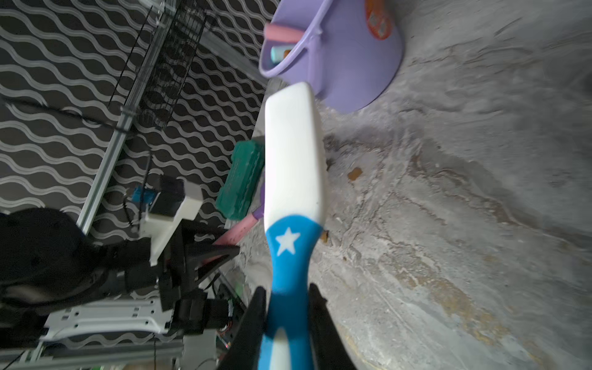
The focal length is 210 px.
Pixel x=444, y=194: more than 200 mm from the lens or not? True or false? True.
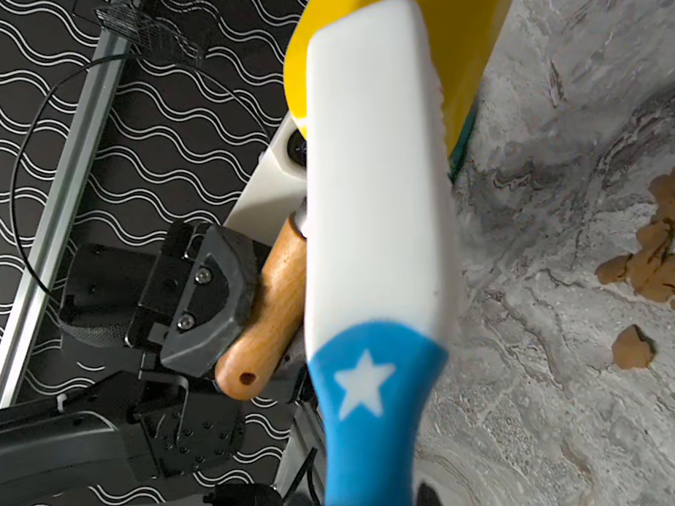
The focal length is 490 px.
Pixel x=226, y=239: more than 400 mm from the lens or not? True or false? False.
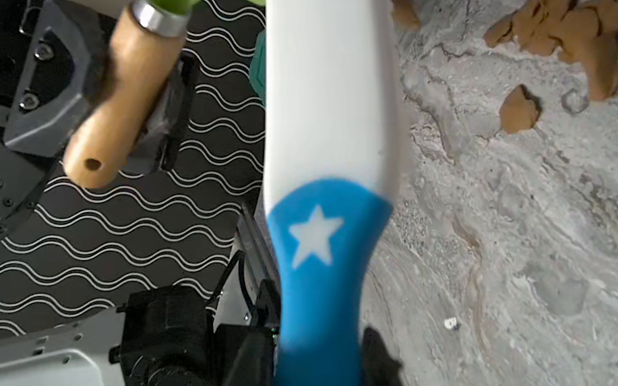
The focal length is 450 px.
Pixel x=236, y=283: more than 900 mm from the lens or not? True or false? False.
